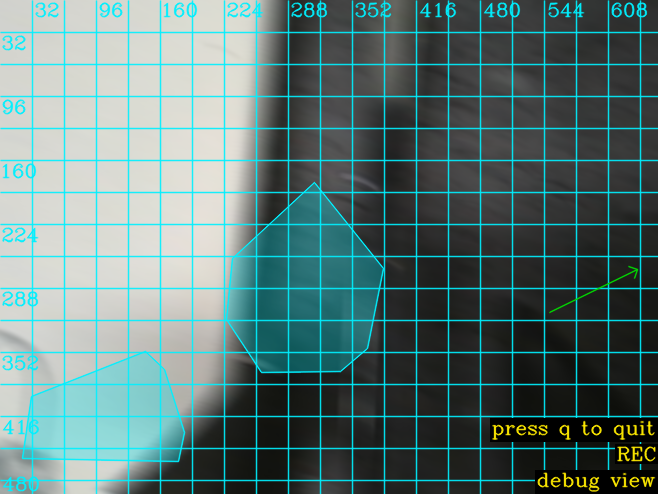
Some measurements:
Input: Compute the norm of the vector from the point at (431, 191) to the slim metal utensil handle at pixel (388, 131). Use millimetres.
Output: 16mm.
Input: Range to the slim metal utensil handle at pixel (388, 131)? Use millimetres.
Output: 158mm.
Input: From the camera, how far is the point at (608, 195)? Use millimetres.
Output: 158mm.
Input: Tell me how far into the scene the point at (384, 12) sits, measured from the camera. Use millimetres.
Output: 159mm.
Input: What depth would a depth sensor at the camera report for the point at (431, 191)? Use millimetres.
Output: 161mm.
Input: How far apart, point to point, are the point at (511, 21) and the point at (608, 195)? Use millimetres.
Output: 42mm.
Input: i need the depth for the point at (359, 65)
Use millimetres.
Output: 160mm.
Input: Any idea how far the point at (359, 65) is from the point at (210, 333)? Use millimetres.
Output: 62mm.
